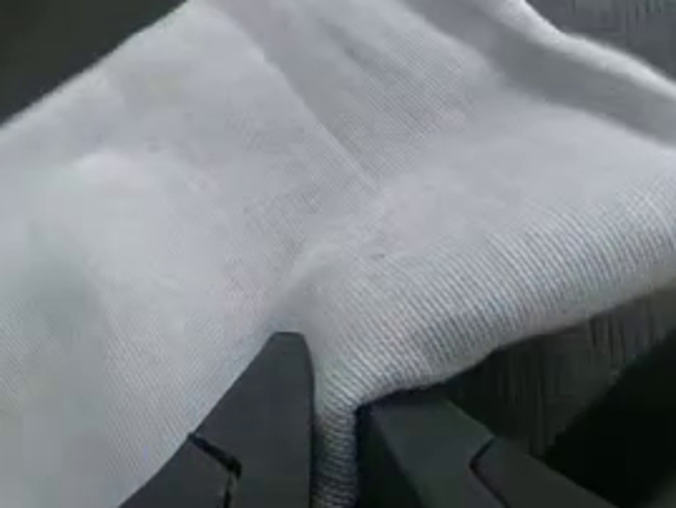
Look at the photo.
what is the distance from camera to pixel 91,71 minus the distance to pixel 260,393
8.9 cm
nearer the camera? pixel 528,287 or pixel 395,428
pixel 395,428
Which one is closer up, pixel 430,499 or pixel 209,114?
pixel 430,499
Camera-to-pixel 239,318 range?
14.1 cm
